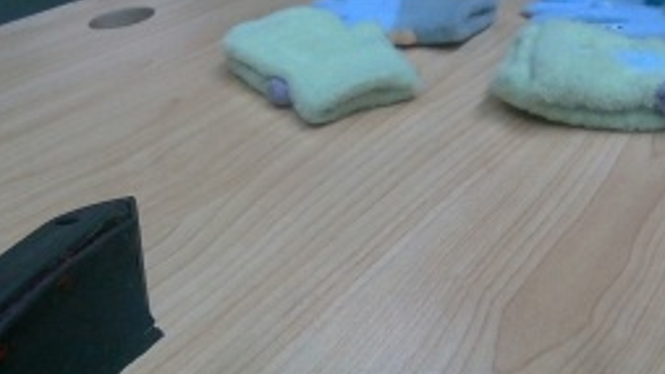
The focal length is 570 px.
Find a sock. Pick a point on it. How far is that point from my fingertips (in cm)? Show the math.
Where the fingertips would meet: pixel (415, 237), depth ~ 11.2 cm
Sock: pixel (328, 66), depth ~ 27.5 cm
Forward = object depth - fingertip depth = 27.5 - 11.2 = 16.3 cm
Right of the fingertips ~ -2.6 cm
Down from the fingertips ~ -7.3 cm
Distance = sqrt(forward**2 + right**2 + down**2) = sqrt(16.3**2 + (-2.6)**2 + (-7.3)**2) = 18.0 cm
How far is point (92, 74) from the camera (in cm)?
34.5
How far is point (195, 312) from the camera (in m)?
0.177
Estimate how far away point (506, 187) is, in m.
0.218
